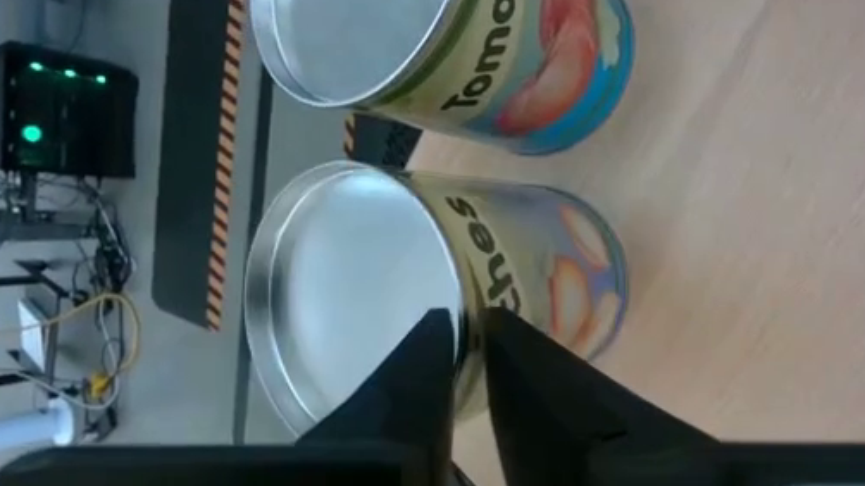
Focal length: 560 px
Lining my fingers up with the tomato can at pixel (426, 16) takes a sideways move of 8 mm left.
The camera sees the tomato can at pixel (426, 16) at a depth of 114 mm.
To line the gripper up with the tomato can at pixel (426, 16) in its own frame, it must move 59 mm up.
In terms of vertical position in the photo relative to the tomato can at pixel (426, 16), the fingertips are further down.
